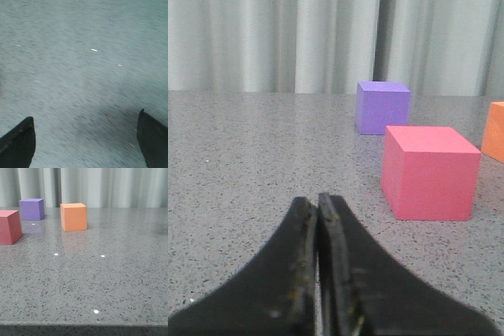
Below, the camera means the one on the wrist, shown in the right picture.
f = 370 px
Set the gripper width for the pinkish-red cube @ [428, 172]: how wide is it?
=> about 3.2 inches
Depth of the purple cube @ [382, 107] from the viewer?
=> about 19.1 inches
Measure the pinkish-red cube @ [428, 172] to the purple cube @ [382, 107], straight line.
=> about 8.1 inches
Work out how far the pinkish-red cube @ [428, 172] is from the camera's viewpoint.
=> about 11.4 inches
